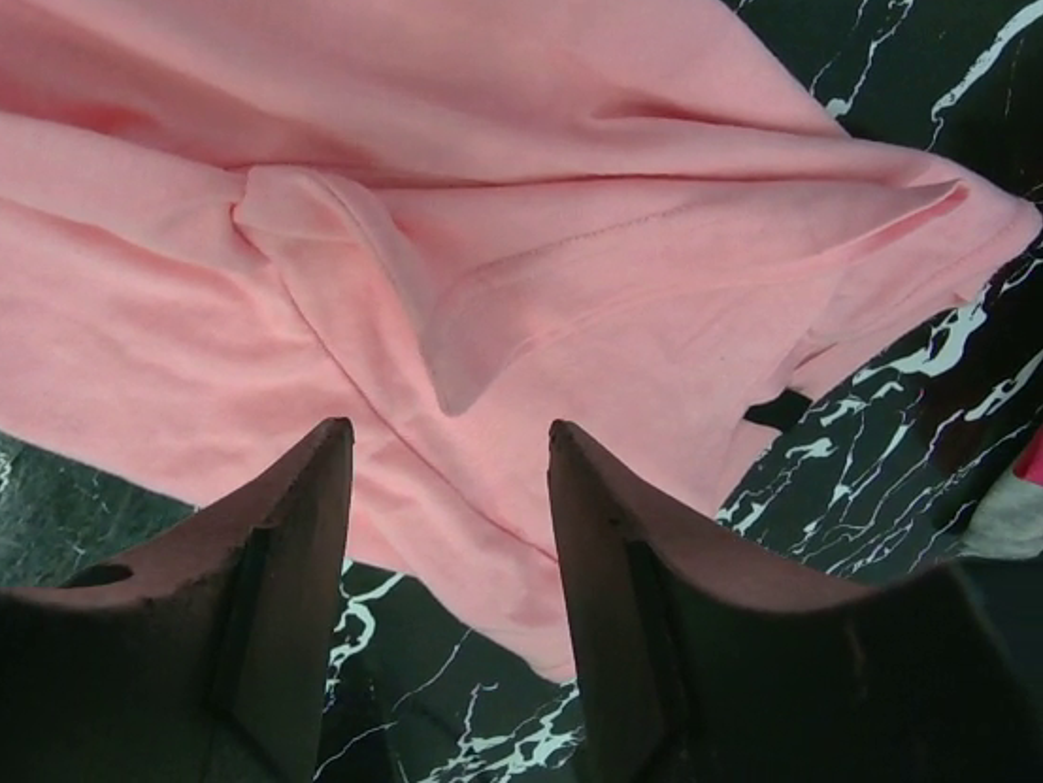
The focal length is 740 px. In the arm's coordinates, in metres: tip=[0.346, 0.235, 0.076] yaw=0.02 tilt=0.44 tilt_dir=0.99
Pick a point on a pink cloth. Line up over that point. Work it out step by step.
Pink cloth: pixel (227, 161)
Going straight down, the gripper lands at: (417, 367)
Error right in the image ≈ -0.035 m
Error up in the image ≈ 0.045 m
Image right, in the arm's axes = (cos(yaw), sin(yaw)) = (cos(0.02), sin(0.02)) = (1.000, 0.020)
Image up, in the arm's axes = (-sin(yaw), cos(yaw)) = (-0.020, 1.000)
Move = error right · image right + error up · image up = -0.035 · (1.000, 0.020) + 0.045 · (-0.020, 1.000) = (-0.036, 0.044) m
Target = tip + move = (0.346, 0.235) + (-0.036, 0.044) = (0.310, 0.279) m
Length of the move = √((-0.036)² + 0.044²) = 0.057 m
Lined up to begin with (within 0.02 m)? 0.057 ≥ 0.02, so no
